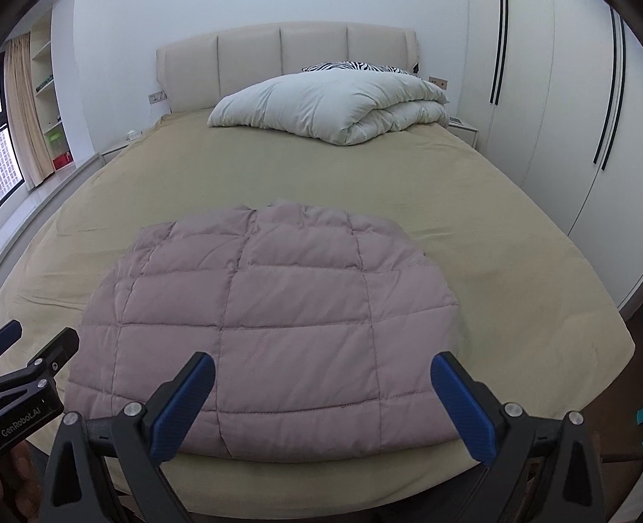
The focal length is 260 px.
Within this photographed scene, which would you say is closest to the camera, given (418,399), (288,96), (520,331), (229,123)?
(418,399)

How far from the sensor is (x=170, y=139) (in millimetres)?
1080

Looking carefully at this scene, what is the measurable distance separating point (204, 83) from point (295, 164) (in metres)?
1.45

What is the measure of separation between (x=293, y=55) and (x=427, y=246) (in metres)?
1.71

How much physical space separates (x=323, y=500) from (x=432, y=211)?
520mm

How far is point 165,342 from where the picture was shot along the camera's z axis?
0.682ft

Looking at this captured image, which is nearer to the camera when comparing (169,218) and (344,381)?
(344,381)

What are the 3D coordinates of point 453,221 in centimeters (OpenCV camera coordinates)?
(26.4, -8.3, 48.0)

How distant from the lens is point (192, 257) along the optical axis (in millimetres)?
281

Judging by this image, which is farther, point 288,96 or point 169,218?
point 288,96

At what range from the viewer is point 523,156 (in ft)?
4.04

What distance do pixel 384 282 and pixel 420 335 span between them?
0.07 meters

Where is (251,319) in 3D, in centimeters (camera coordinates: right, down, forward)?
(-6.5, 5.3, 23.3)

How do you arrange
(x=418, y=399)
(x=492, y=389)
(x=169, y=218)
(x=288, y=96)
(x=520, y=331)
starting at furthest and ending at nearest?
(x=288, y=96)
(x=169, y=218)
(x=520, y=331)
(x=492, y=389)
(x=418, y=399)

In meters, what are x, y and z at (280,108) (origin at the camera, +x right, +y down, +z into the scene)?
(-0.149, -0.566, 0.851)

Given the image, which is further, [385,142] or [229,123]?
[229,123]

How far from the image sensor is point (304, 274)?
270mm

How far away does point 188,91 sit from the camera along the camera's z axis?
1432 mm

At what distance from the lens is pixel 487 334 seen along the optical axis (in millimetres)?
291

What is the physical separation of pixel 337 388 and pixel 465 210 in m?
0.49

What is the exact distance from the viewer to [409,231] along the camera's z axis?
453 millimetres

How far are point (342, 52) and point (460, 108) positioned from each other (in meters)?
1.11

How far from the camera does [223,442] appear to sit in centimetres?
16.6
